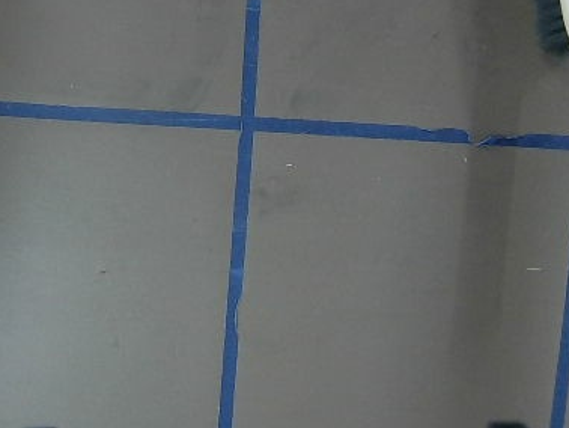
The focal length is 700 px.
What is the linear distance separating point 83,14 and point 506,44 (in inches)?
11.43

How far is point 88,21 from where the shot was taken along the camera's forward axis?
0.459 meters

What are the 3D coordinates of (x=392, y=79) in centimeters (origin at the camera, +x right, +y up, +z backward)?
(7.4, 9.3, -48.5)

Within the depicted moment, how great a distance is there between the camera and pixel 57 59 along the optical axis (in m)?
0.460

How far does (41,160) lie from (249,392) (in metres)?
0.221

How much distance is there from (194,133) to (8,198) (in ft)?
0.452

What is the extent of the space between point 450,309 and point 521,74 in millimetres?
171

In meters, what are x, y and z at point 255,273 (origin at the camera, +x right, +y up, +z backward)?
(-0.021, -0.042, -0.494)

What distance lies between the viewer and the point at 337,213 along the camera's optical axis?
49.4 centimetres

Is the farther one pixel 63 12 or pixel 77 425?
pixel 77 425

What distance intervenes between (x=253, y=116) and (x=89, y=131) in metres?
0.114

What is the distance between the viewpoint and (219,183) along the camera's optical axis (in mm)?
483

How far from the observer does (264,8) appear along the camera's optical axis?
0.469 m

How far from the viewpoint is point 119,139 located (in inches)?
18.57

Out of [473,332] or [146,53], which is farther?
[473,332]

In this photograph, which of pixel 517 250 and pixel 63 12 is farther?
pixel 517 250

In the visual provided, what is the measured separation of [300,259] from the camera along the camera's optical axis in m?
0.496

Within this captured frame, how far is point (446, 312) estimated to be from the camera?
51.1 centimetres

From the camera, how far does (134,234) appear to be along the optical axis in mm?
482

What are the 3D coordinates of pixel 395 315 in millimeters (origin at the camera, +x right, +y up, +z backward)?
(78, -72, -508)

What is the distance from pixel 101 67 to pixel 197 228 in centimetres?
13.0
